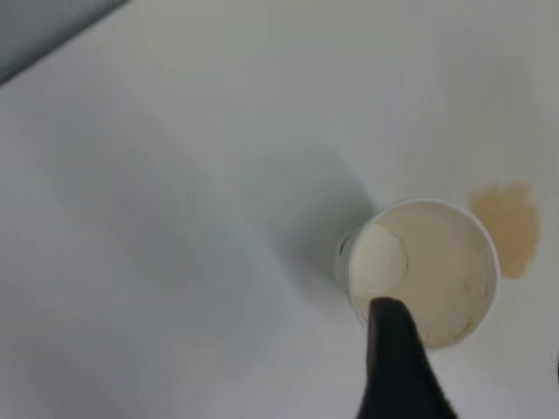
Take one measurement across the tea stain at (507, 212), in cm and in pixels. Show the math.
Actual size ≈ 7.0 cm
Opposite edges: (494, 185), (531, 261)
Apparent size = √((531 - 494)² + (261 - 185)²) = 85 px
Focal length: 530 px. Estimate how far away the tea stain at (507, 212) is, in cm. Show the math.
Distance = focal length × actual size / apparent size = 530 × 7.0 / 85 = 43.6 cm
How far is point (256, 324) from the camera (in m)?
0.408
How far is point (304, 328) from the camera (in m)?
0.413
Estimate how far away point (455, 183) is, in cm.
43.1
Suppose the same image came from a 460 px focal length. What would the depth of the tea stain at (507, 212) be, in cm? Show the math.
Distance = focal length × actual size / apparent size = 460 × 7.0 / 85 = 37.9 cm
